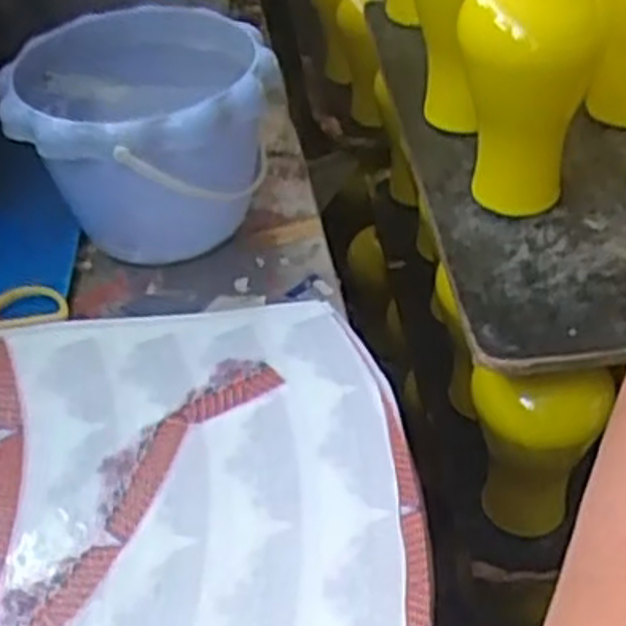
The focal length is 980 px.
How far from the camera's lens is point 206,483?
476 mm

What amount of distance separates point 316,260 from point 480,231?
18.7cm

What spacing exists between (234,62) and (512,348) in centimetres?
25.6

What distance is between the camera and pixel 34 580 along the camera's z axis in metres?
0.446

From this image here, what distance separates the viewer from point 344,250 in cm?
132.9

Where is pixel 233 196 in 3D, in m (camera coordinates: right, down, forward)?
(-0.046, -0.068, 0.571)

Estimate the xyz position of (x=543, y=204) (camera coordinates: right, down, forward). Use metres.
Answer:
(0.190, -0.089, 0.794)

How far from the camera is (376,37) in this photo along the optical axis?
42.70 inches

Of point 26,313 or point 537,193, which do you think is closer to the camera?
point 26,313

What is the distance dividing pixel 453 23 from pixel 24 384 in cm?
45.5

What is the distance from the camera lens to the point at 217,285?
59.5cm

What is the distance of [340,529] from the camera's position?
449 mm

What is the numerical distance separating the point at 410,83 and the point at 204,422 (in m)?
0.453

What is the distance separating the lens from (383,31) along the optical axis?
1078 mm

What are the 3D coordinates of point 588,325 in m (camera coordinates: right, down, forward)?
(0.186, 0.009, 0.650)

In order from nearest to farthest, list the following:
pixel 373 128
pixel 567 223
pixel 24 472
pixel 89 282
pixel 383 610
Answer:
pixel 383 610
pixel 24 472
pixel 89 282
pixel 567 223
pixel 373 128

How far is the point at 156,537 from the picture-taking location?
45.4cm

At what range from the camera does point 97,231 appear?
0.611 metres

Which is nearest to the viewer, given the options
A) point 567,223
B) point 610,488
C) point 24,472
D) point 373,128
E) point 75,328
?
point 610,488

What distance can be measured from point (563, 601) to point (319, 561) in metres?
0.152

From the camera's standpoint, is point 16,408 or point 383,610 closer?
point 383,610

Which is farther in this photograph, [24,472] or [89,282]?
[89,282]

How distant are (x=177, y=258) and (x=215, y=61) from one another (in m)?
0.126
